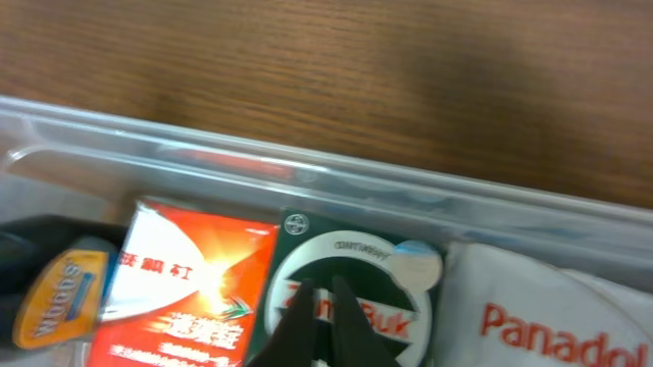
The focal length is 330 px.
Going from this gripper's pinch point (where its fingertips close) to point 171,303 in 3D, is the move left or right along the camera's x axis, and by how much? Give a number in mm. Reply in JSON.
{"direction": "left", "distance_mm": 61}

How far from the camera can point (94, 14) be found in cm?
21.9

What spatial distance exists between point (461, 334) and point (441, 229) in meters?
0.04

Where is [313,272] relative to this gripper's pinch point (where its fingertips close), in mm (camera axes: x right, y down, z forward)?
(-3, -3, 23)

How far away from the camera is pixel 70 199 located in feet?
0.47

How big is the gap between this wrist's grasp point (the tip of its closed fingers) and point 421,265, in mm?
43

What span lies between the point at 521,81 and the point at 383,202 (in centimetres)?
14.1

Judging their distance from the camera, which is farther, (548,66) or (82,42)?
(82,42)

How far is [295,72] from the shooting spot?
20.0cm

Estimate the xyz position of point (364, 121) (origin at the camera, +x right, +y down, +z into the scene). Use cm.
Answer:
(2.4, -3.5, 19.0)

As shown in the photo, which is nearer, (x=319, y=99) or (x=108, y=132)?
(x=108, y=132)

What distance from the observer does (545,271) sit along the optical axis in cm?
11.2

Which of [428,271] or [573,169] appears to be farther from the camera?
[573,169]

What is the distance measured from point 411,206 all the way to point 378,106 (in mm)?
99

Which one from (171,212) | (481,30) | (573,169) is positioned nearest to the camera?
(171,212)

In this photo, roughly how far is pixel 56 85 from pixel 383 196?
0.22m

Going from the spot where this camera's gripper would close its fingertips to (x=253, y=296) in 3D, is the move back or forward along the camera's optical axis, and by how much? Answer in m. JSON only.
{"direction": "forward", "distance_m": 0.038}

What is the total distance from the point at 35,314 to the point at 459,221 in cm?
14.9

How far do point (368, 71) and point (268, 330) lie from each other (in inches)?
5.95

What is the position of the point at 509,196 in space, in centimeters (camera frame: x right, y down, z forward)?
(4.8, 0.4, 8.6)

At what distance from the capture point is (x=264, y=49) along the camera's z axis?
0.20 m

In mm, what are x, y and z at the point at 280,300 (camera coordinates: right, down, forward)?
(-15, 42, 116)

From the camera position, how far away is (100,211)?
0.17 metres

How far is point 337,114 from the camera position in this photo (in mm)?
192

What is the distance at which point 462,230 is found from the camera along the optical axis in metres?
0.12

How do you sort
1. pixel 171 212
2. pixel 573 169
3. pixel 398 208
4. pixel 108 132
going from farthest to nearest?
pixel 573 169, pixel 171 212, pixel 398 208, pixel 108 132

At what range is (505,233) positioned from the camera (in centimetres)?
11.6
